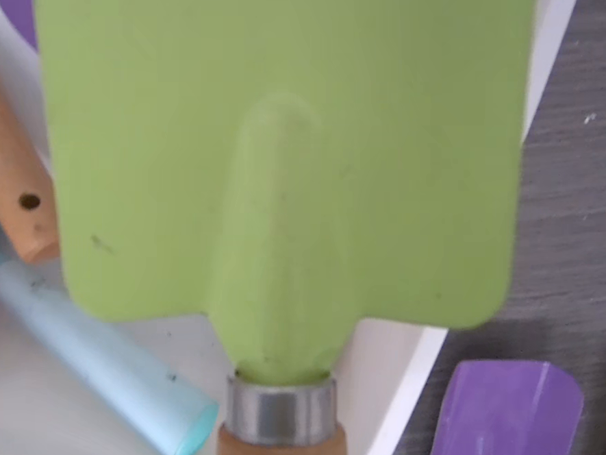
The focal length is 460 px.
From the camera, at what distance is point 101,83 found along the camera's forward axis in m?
0.067

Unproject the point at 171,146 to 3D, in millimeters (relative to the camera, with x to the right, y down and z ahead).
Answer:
(-20, -11, 70)

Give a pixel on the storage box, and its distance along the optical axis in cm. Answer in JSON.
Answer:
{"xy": [51, 445], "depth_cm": 14.9}

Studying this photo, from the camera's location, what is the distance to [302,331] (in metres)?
0.075

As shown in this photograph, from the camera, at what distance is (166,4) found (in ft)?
0.220

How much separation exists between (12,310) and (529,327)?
229 mm

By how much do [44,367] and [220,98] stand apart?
0.515 ft

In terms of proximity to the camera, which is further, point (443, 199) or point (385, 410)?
point (385, 410)

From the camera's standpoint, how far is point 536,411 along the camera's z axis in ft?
0.680

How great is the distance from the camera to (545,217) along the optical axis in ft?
0.730

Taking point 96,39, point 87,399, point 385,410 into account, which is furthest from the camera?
point 87,399

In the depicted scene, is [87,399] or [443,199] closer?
[443,199]

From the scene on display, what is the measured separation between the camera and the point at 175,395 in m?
0.159

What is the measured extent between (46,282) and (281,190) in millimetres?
147

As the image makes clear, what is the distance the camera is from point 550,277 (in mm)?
225

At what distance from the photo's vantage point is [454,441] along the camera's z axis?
0.207m

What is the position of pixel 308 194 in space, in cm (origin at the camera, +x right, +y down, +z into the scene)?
(0.0, -0.5, 7.2)

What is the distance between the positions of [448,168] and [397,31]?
0.065 ft
